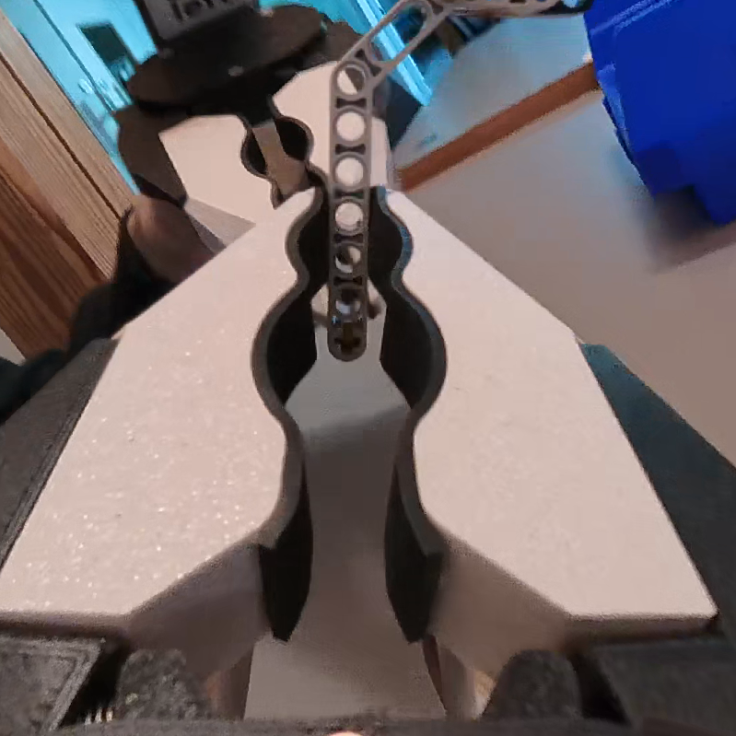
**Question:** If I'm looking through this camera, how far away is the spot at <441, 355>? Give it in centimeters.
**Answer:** 9.3 centimeters

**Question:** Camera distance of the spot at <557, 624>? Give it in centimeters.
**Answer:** 6.8 centimeters

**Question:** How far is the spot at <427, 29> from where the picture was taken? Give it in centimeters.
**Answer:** 11.5 centimeters

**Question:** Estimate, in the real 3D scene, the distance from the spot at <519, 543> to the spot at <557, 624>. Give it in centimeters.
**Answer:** 0.8 centimeters

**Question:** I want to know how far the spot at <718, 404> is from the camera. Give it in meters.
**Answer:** 0.242 meters

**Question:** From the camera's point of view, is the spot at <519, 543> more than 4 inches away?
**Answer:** no

